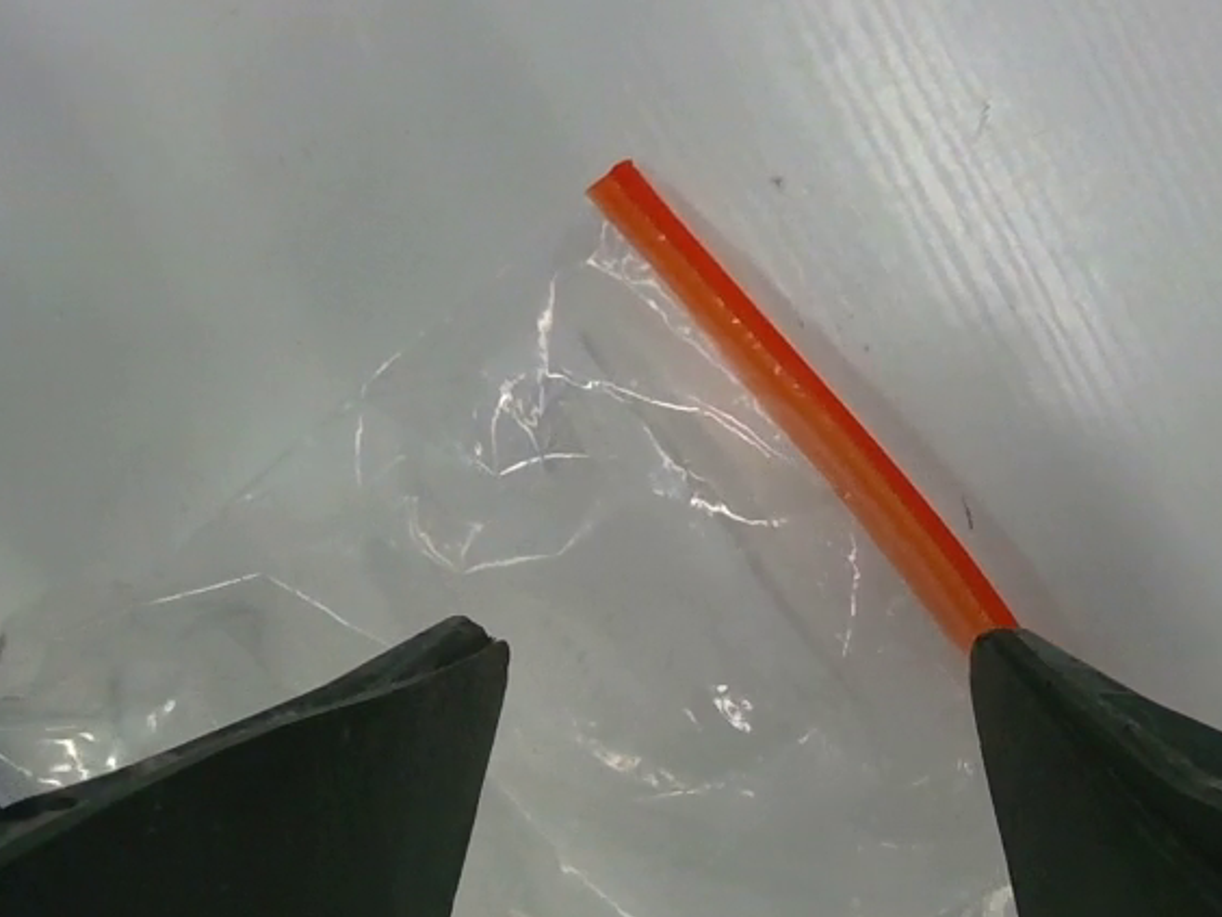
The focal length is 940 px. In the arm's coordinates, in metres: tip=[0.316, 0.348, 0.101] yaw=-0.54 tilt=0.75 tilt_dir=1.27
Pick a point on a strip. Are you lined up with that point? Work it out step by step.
Strip: pixel (811, 412)
Where the gripper would land, going straight down: (810, 541)
Gap right in the image ≈ 0.001 m
Gap up in the image ≈ 0.032 m
Image right, in the arm's axes = (cos(yaw), sin(yaw)) = (cos(-0.54), sin(-0.54)) = (0.858, -0.514)
Image up, in the arm's axes = (-sin(yaw), cos(yaw)) = (0.514, 0.858)
Move = gap right * image right + gap up * image up = 0.001 * (0.858, -0.514) + 0.032 * (0.514, 0.858) = (0.017, 0.027) m
New position = tip + move = (0.316, 0.348) + (0.017, 0.027) = (0.333, 0.375) m
Length of the move = sqrt(0.017^2 + 0.027^2) = 0.032 m
Lined up (within 0.02 m)? 0.032 >= 0.02, so no
